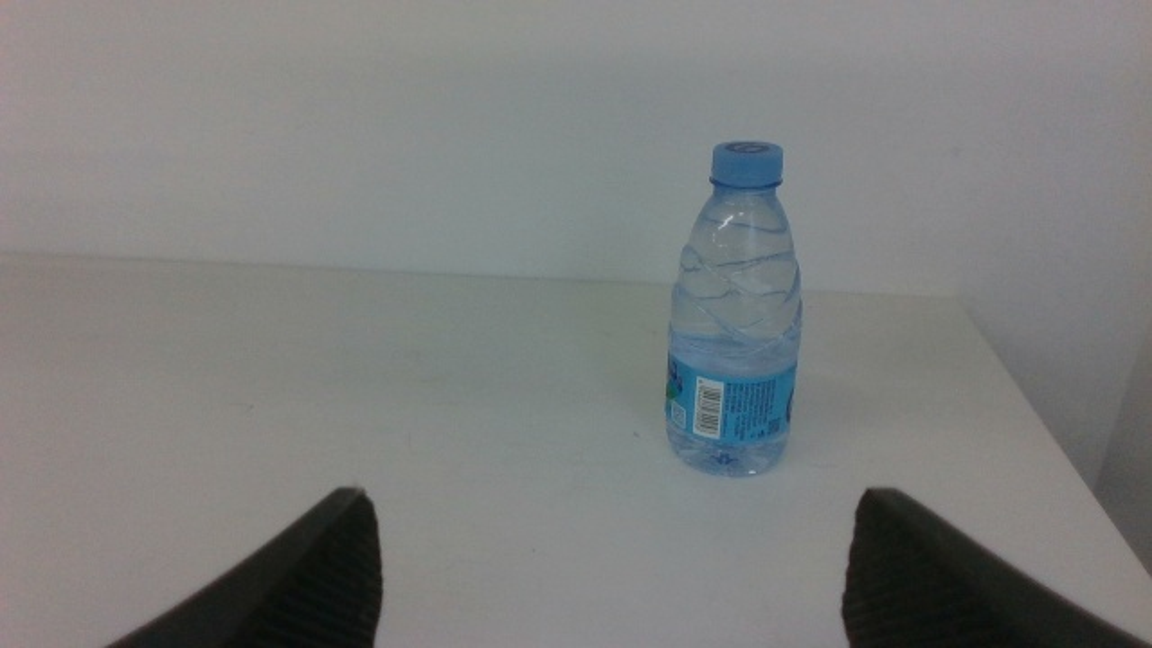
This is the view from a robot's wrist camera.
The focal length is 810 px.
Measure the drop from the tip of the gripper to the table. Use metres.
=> Around 0.165 metres.
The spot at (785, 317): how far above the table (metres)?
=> Around 0.087 metres.
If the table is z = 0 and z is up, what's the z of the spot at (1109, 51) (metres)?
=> Around 0.182 metres.
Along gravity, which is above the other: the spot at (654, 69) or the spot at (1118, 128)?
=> The spot at (654, 69).
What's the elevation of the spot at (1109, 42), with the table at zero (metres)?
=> Around 0.188 metres.
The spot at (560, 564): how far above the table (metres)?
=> Around 0.000 metres.
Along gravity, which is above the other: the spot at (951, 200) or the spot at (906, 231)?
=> The spot at (951, 200).
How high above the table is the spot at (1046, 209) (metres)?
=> Around 0.073 metres.
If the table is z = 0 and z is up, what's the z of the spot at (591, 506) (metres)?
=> Around 0.000 metres.
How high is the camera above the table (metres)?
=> Around 0.244 metres.
